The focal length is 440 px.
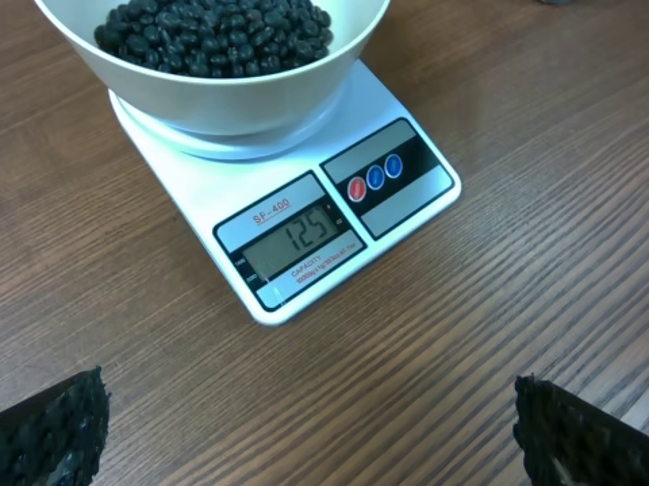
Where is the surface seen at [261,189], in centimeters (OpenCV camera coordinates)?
(-3.5, -3.0, 24.5)

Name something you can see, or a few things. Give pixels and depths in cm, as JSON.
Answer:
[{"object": "grey display", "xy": [299, 242], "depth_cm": 24.1}]

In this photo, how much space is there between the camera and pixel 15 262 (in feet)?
0.777

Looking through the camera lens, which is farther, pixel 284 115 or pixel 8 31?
pixel 8 31

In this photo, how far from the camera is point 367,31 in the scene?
0.188 m

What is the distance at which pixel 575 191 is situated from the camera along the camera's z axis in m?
0.303

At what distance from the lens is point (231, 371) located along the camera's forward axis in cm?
23.1

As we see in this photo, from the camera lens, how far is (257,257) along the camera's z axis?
0.234 metres

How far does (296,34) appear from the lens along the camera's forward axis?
0.243 metres

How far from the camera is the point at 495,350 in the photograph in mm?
254

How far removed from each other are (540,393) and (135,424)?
0.196 m

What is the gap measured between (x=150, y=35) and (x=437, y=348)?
0.233 meters

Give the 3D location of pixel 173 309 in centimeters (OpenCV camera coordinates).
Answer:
(-8.2, 3.7, 23.9)

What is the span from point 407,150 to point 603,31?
0.787 ft

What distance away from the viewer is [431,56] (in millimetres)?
331

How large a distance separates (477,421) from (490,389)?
0.76 inches

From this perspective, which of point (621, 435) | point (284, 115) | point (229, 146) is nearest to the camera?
point (621, 435)

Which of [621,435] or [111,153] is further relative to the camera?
[111,153]
